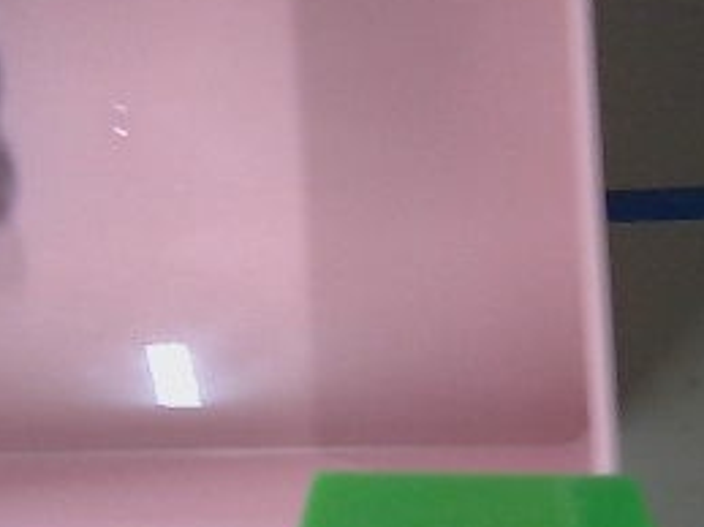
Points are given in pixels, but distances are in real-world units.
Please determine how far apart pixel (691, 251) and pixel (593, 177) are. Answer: About 112mm.
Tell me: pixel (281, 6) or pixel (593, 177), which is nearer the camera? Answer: Pixel (593, 177).
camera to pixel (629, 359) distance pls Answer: About 381mm.
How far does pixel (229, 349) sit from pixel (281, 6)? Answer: About 108mm.
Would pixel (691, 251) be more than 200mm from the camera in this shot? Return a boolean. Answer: True
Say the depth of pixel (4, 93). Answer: About 419mm.
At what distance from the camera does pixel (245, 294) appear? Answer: About 402mm.
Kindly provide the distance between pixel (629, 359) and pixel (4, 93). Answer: About 216mm.
